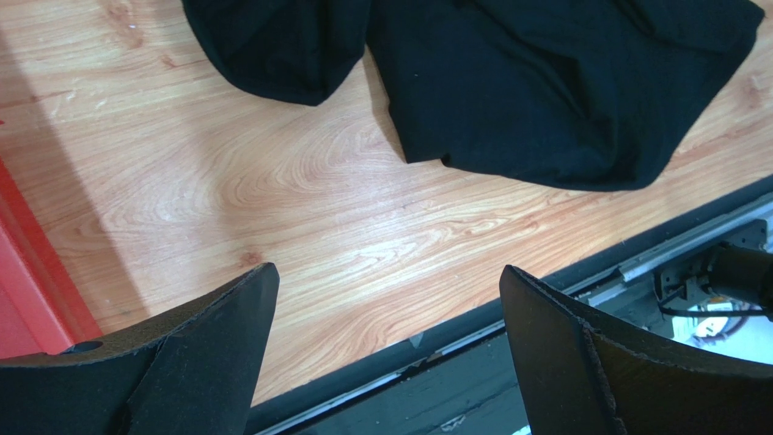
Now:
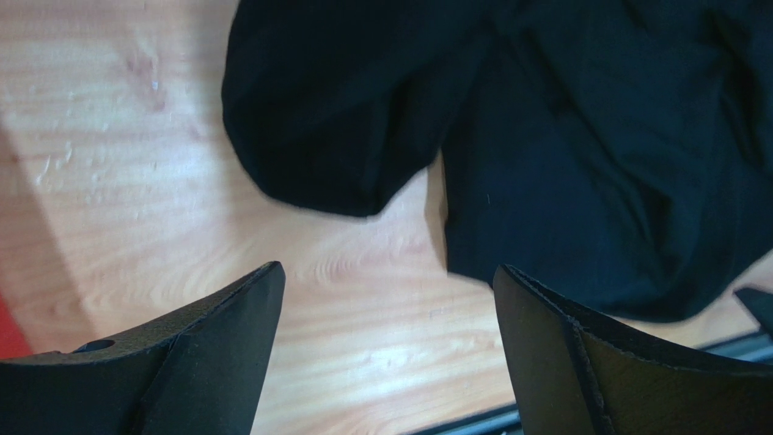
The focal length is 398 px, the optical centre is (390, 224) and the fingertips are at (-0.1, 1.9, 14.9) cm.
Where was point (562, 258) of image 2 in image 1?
[499, 125]
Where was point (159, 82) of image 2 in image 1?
[135, 24]
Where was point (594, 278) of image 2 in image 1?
[532, 139]
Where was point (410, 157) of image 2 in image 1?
[344, 53]
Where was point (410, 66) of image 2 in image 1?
out of view
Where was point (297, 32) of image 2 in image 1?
out of view
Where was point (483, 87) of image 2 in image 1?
out of view
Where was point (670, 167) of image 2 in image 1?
[569, 37]
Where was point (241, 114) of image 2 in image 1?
[205, 22]
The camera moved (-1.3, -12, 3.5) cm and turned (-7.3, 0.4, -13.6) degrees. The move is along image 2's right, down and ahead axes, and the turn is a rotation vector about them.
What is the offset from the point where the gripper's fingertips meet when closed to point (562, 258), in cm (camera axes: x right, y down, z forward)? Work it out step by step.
In image 1: (499, 125)
Lens distortion: small
Corrected for the turn = (499, 125) rotated by (7.3, -0.4, 13.6) degrees = (527, 100)
Shift in y = 100 - 258 = -158 px
Pixels from centre = 100 - 224 = -124 px
Depth = (focal length · move down - pixels from centre · move ahead) / shift = (398 · (-12) - (-124) · 3.5) / (-158) = (-4776 - (-434)) / (-158) = -4342 / (-158) = 27.5 cm
Right of the camera = (x - centre x) · depth / focal length = (562 - 390) · 27.5 / 398 = 11.9 cm
Down from the camera = (y - centre y) · depth / focal length = (258 - 224) · 27.5 / 398 = 2.3 cm
Offset = (right, down, depth) - fingertips = (11.9, 2.3, 27.5) - (-0.1, 1.9, 14.9) = (12.0, 0.4, 12.6) cm
Between the fingers? no
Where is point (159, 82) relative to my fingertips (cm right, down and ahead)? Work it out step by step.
In image 1: (135, 24)
Lens distortion: small
Corrected for the turn = (135, 24) rotated by (7.3, -0.4, 13.6) degrees = (174, -107)
Shift in y = -107 - 82 = -189 px
Pixels from centre = -107 - 224 = -331 px
Depth = (focal length · move down - pixels from centre · move ahead) / shift = (398 · (-12) - (-331) · 3.5) / (-189) = (-4776 - (-1158.5)) / (-189) = -3617.5 / (-189) = 19.1 cm
Right of the camera ≈ -11.2 cm
Down from the camera ≈ -6.9 cm
Offset = (right, down, depth) - fingertips = (-11.2, -6.9, 19.1) - (-0.1, 1.9, 14.9) = (-11.1, -8.8, 4.2) cm
Between the fingers? no
